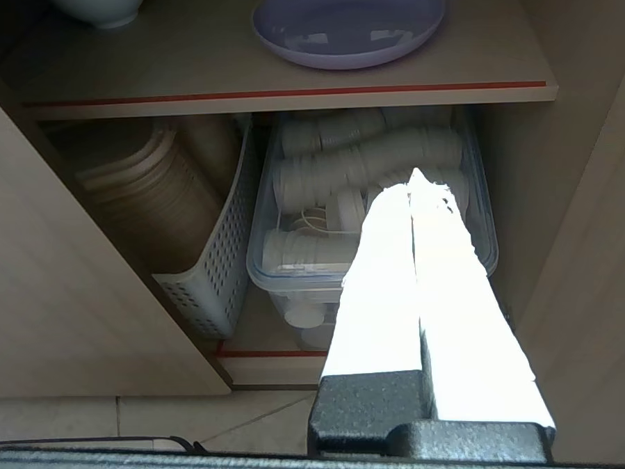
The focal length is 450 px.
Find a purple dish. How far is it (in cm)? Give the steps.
Position in the image: (350, 17)
Edge pixels: (252, 19), (442, 19)
Size in pixels = 442 - 252 = 190 px
Physical size ~ 19.9 cm
Distance from the camera = focal length * physical size / size in pixels = 450 * 19.9 / 190 = 47.1 cm
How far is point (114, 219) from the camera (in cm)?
53.2
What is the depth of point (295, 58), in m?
0.42
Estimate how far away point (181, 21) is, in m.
0.51
